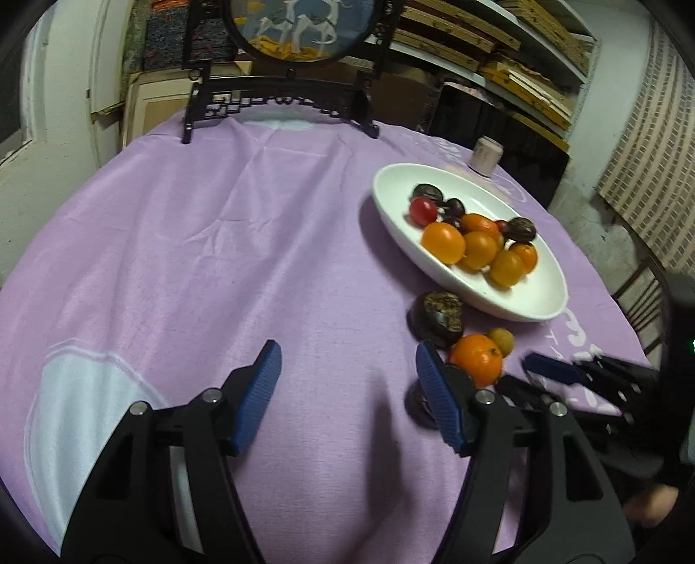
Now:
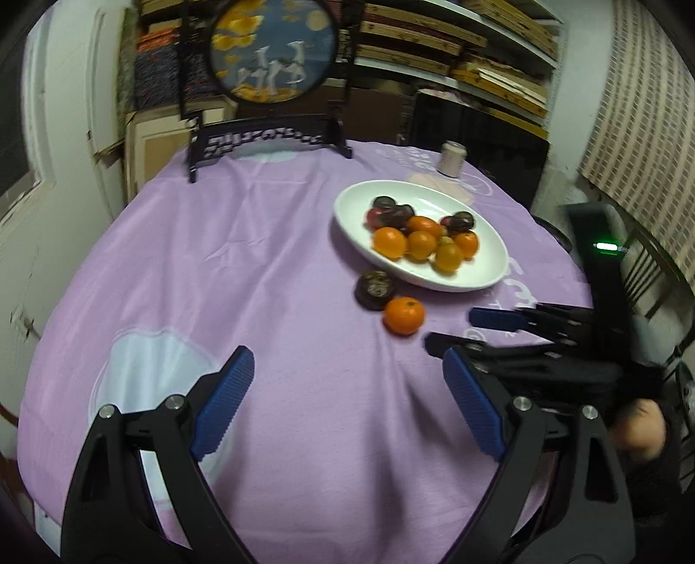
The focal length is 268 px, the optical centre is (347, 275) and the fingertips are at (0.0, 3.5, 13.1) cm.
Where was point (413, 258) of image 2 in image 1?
[467, 266]
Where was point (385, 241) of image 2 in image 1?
[441, 240]
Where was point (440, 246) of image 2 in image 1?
[498, 255]
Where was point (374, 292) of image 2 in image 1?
[445, 323]
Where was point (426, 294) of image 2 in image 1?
[483, 319]
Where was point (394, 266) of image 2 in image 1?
[451, 275]
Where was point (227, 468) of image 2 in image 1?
out of view
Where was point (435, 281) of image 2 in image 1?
[496, 303]
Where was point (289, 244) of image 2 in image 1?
[307, 232]
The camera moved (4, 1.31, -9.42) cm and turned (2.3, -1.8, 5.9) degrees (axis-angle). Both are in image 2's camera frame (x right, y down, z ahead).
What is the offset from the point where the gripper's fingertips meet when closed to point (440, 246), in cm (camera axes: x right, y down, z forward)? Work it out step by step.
Same point in image 1: (498, 255)
Lens distortion: too large to triangulate
Estimated depth: about 31.2 cm
Right of the camera: about 11.4 cm
Down from the camera: about -3.6 cm
From the fingertips = (right, down, depth) - fingertips = (11.4, -3.6, 31.2) - (0.0, 3.5, 13.1) = (11.4, -7.1, 18.1) cm
Between the fingers? no
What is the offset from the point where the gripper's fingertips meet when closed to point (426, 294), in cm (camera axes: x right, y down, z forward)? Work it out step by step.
Same point in image 1: (483, 319)
Lens distortion: too large to triangulate
Estimated depth: about 29.7 cm
Right of the camera: about 9.1 cm
Down from the camera: about 2.2 cm
From the fingertips = (right, down, depth) - fingertips = (9.1, 2.2, 29.7) - (0.0, 3.5, 13.1) = (9.1, -1.3, 16.6) cm
Between the fingers? no
